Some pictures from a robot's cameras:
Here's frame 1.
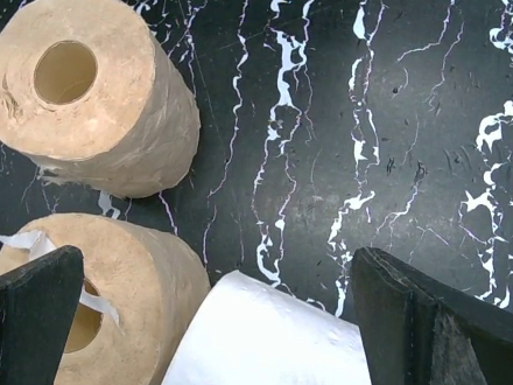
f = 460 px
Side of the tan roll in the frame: left.
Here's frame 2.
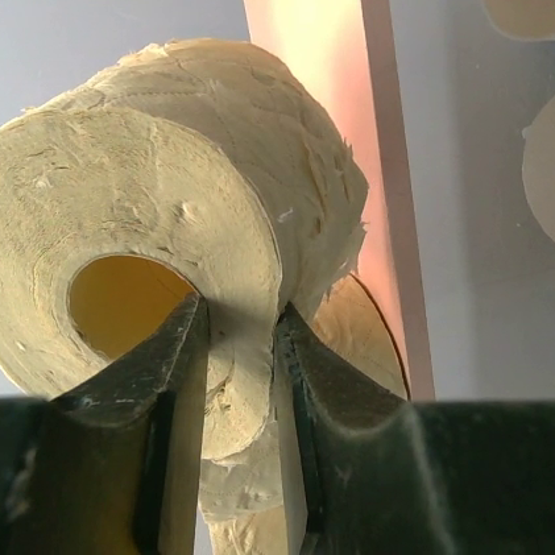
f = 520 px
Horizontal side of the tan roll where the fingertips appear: right
